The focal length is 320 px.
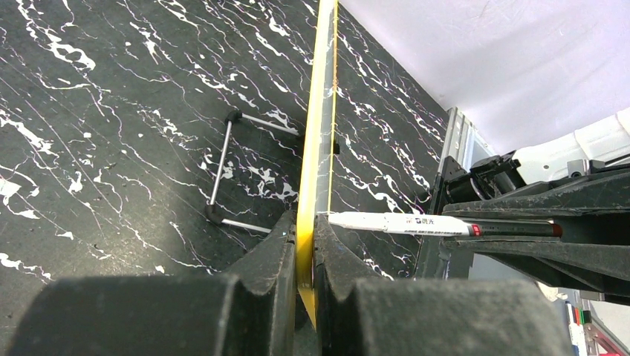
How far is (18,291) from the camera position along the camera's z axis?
24.7 cm

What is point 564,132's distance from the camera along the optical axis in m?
0.752

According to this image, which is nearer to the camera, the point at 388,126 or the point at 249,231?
the point at 249,231

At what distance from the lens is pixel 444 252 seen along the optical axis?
562 millimetres

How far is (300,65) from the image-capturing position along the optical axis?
1.791 ft

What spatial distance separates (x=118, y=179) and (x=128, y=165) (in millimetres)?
18

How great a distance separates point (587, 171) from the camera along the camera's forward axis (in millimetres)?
183

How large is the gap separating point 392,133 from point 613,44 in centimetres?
45.1

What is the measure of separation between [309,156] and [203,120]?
11.95 inches

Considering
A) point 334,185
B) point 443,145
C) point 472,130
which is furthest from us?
point 472,130

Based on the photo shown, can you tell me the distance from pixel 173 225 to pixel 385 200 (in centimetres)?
33.2

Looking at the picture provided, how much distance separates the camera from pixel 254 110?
451mm

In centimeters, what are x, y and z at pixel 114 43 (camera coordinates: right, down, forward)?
(-23.0, -16.3, 37.4)

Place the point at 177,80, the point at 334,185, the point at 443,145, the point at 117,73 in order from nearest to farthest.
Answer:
1. the point at 117,73
2. the point at 177,80
3. the point at 334,185
4. the point at 443,145

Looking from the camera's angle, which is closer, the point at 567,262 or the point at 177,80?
the point at 567,262

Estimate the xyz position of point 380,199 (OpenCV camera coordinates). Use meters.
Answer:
(0.116, 0.030, 0.523)

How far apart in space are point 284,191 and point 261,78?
0.598 ft

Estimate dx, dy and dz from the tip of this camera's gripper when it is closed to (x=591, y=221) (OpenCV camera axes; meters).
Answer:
(0.144, 0.003, 0.010)

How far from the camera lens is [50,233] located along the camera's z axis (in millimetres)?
272

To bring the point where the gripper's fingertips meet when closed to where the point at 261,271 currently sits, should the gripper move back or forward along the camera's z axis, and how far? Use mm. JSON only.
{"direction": "back", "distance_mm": 69}

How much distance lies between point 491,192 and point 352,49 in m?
0.386

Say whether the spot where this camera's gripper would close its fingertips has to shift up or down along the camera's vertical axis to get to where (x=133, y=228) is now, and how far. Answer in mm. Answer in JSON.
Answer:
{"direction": "down", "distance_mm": 28}

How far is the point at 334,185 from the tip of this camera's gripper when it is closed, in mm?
331

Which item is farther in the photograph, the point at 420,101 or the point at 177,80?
the point at 420,101

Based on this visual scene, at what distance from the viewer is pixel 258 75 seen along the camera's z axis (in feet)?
1.580

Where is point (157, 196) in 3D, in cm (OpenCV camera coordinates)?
(-15.9, 1.6, 33.3)

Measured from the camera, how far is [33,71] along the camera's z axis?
0.315 m
